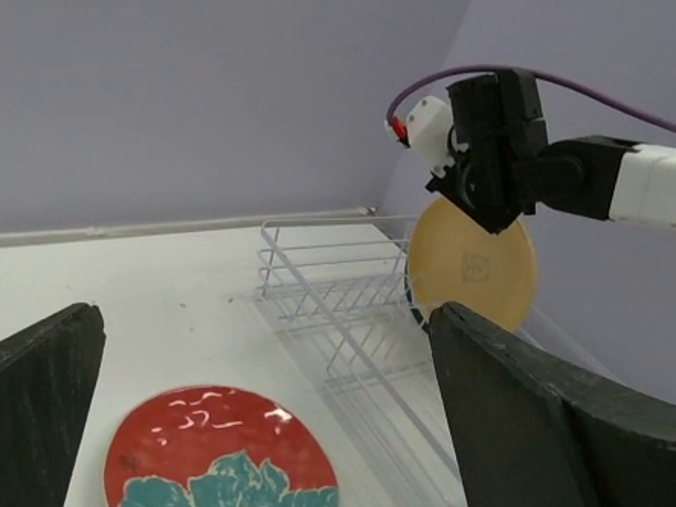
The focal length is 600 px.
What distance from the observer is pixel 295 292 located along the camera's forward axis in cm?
83.4

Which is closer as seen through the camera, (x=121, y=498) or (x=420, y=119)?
(x=121, y=498)

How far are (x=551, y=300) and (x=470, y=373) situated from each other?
84.9 centimetres

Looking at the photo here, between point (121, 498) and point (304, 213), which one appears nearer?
point (121, 498)

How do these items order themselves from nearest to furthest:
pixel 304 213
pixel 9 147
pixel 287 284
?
1. pixel 9 147
2. pixel 287 284
3. pixel 304 213

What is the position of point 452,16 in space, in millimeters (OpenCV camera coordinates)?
(183, -382, 973)

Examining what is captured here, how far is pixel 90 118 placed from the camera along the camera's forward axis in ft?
2.342

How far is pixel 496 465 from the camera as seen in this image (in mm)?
108

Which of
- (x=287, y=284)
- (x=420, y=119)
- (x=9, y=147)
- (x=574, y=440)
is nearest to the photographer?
(x=574, y=440)

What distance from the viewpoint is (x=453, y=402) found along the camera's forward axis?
0.445ft

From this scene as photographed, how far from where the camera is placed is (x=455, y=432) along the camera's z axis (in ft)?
0.442

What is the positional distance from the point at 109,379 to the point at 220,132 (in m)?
0.400

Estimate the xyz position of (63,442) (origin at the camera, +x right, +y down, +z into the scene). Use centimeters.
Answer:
(-5.8, 4.0, 12.1)

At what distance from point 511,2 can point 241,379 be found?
686 millimetres

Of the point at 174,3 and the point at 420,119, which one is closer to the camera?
the point at 420,119

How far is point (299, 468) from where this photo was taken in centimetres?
57.0

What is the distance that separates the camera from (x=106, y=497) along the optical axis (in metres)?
0.462

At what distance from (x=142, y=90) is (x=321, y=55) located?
271 mm

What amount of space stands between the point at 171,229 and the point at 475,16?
586mm

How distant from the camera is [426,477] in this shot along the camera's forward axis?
0.638 meters

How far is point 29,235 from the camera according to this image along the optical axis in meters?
0.740

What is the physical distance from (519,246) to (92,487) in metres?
0.519

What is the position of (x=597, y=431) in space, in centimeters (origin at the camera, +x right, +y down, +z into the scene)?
(3.1, 2.1, 7.4)
